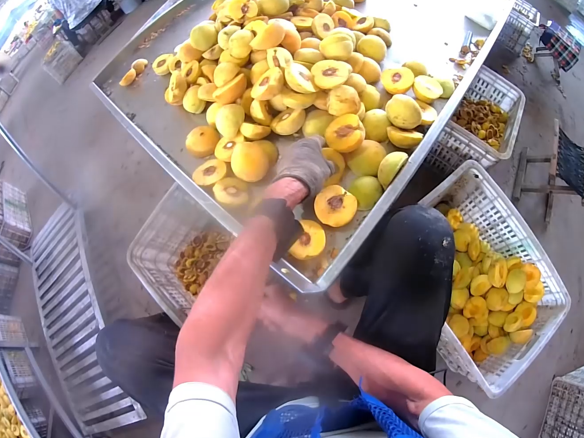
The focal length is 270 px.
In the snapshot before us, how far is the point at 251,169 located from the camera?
0.483 m

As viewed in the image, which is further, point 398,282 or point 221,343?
point 398,282

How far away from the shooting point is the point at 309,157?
1.289 feet

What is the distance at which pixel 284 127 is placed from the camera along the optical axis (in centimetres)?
49.8

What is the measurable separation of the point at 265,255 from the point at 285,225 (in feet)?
0.177

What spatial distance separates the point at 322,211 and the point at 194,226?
0.591m

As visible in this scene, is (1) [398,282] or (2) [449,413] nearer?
(2) [449,413]

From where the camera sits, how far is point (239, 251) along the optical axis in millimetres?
310

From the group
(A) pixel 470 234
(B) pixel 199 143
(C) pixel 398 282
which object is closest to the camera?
(C) pixel 398 282

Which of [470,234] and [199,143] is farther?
[470,234]

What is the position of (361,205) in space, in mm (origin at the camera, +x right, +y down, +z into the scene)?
(119, -24, 456)

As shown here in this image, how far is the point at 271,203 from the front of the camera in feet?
1.168

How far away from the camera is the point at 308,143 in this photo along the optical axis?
1.337 feet

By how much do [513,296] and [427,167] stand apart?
53.7 centimetres

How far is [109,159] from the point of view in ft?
3.825

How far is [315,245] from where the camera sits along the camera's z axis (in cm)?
43.6

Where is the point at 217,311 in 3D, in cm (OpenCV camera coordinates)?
(-7.9, 9.5, 26.4)

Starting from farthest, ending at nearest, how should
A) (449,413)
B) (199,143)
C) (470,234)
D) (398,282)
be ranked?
(470,234)
(199,143)
(398,282)
(449,413)

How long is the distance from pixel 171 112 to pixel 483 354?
44.65 inches

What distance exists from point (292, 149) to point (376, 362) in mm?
349

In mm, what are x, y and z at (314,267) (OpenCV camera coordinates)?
(37, 82, 457)

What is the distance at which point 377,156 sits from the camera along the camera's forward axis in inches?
17.87

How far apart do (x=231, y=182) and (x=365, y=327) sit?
0.351m
